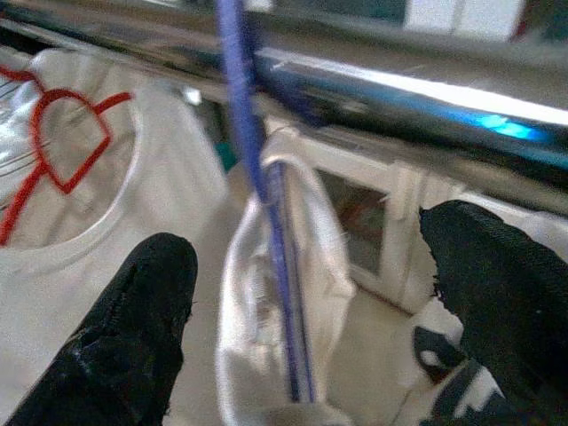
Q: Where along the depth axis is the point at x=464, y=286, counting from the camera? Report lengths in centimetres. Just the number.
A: 8.4
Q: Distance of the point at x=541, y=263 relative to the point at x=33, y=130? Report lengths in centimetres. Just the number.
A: 28.1
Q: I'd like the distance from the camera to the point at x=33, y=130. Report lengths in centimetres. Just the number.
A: 23.7
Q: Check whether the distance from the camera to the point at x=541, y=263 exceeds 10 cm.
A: no
